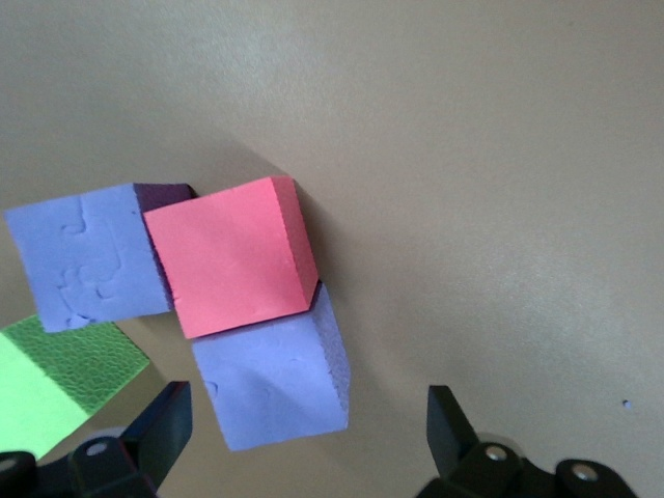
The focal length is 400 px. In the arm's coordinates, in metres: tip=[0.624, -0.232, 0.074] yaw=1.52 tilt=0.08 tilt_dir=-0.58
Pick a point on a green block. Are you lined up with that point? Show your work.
Green block: at (52, 378)
Where the gripper would land: (314, 381)
Offset right in the picture ~ -0.128 m
Offset up in the picture ~ 0.000 m
Picture right, in the arm's axes = (cos(yaw), sin(yaw)) = (cos(1.52), sin(1.52)) = (0.051, 0.999)
Picture up, in the arm's axes = (-sin(yaw), cos(yaw)) = (-0.999, 0.051)
Move = offset right * picture right + offset up * picture up = -0.128 * (0.051, 0.999) + 0.000 * (-0.999, 0.051) = (-0.007, -0.128) m
Goal = tip + move = (0.624, -0.232) + (-0.007, -0.128) = (0.617, -0.360) m
Distance to move = sqrt((-0.007)**2 + (-0.128)**2) = 0.128 m
Lined up (within 0.02 m)? 0.128 >= 0.02, so no
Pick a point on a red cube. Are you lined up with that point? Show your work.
Red cube: at (233, 253)
Where the gripper would land: (314, 381)
Offset right in the picture ~ -0.034 m
Offset up in the picture ~ 0.060 m
Picture right, in the arm's axes = (cos(yaw), sin(yaw)) = (cos(1.52), sin(1.52)) = (0.051, 0.999)
Picture up, in the arm's axes = (-sin(yaw), cos(yaw)) = (-0.999, 0.051)
Move = offset right * picture right + offset up * picture up = -0.034 * (0.051, 0.999) + 0.060 * (-0.999, 0.051) = (-0.062, -0.031) m
Goal = tip + move = (0.624, -0.232) + (-0.062, -0.031) = (0.562, -0.263) m
Distance to move = sqrt((-0.062)**2 + (-0.031)**2) = 0.069 m
Lined up (within 0.02 m)? 0.069 >= 0.02, so no
